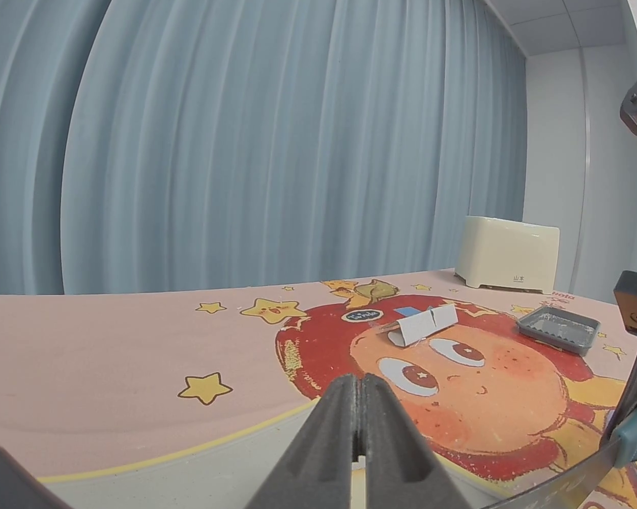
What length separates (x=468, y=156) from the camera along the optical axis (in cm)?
147.9

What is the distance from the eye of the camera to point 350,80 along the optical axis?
951 mm

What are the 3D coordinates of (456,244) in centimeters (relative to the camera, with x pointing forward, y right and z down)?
(157.5, 89.3, -5.9)

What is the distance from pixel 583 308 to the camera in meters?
0.39

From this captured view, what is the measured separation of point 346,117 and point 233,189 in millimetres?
541

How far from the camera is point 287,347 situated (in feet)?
0.84

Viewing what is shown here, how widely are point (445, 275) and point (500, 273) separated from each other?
15.0 centimetres

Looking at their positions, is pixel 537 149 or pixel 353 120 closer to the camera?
pixel 353 120

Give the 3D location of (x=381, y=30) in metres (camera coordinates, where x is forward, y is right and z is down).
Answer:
(0.960, 0.265, -1.041)

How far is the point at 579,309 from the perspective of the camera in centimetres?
38.2

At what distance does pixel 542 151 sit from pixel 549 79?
2.729ft

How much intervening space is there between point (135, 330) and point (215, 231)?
2.065ft

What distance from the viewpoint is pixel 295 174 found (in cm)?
93.8

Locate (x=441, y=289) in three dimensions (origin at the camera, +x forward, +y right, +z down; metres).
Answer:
(0.501, 0.249, 0.074)

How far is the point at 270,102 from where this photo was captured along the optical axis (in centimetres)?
82.5

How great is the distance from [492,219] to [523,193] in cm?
237.4

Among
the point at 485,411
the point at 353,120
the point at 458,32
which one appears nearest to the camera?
the point at 485,411

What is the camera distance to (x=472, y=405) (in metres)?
0.17

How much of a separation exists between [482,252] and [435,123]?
1.07m

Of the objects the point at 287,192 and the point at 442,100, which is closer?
the point at 287,192

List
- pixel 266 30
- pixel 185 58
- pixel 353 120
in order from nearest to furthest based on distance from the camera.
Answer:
pixel 185 58 < pixel 266 30 < pixel 353 120

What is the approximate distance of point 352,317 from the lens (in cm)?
34.0

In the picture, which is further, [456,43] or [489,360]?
[456,43]
